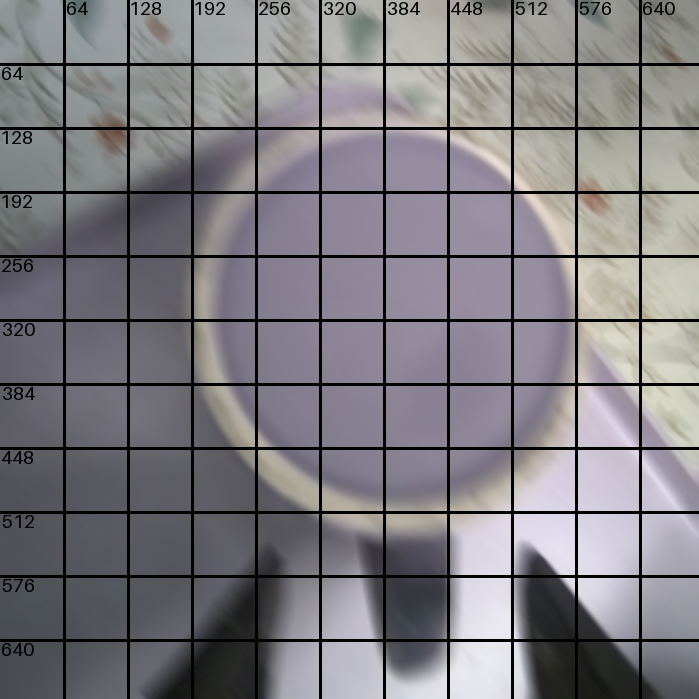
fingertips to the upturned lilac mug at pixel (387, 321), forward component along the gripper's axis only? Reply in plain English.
Ignoring sideways offset, the upturned lilac mug at pixel (387, 321) is ahead of the fingertips along the tool axis by 6 millimeters.

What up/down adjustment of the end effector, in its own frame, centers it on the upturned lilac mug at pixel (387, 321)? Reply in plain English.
The vertical component of the upturned lilac mug at pixel (387, 321)'s offset from the gripper axis, in the wrist image, is 59 millimeters up.

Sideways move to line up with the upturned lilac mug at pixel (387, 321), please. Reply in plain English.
Lining my fingers up with the upturned lilac mug at pixel (387, 321) takes a sideways move of 2 millimeters left.

